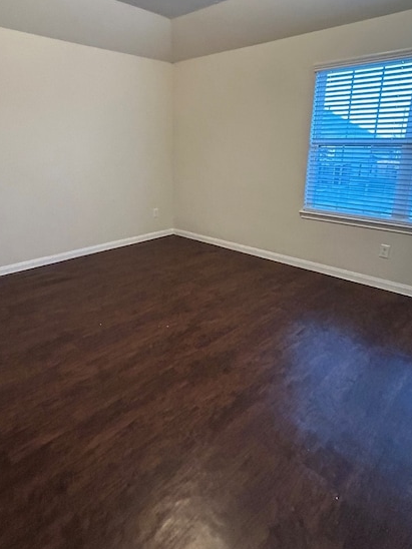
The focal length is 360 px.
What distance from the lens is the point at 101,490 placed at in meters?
1.52

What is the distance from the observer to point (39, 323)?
2.68 m

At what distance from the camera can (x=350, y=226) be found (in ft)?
11.7

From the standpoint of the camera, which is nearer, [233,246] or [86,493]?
[86,493]

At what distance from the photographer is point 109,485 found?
1546mm

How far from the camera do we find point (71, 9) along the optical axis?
9.55 feet

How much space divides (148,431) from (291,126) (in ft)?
10.4

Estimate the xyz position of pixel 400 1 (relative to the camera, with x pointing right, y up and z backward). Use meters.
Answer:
(1.51, 2.14, -2.67)

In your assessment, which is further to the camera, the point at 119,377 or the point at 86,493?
the point at 119,377

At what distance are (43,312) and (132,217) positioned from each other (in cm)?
206

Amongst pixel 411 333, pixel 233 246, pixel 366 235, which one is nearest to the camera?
pixel 411 333

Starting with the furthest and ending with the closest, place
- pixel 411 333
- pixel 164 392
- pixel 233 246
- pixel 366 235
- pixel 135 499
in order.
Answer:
pixel 233 246
pixel 366 235
pixel 411 333
pixel 164 392
pixel 135 499

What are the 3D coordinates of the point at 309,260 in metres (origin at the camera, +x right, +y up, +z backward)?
(1.09, 0.17, -3.93)

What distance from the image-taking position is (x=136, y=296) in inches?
125

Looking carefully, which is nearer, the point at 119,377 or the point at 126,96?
the point at 119,377

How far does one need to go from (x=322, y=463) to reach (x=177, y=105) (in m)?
4.28

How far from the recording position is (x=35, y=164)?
3.47 metres

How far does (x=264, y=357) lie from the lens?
7.95ft

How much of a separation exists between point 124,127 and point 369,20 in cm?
270

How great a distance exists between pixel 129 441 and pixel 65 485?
319 millimetres

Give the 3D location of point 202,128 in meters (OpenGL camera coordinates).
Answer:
(-0.05, 1.88, -4.37)

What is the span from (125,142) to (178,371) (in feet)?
10.1

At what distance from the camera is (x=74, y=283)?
3399 mm
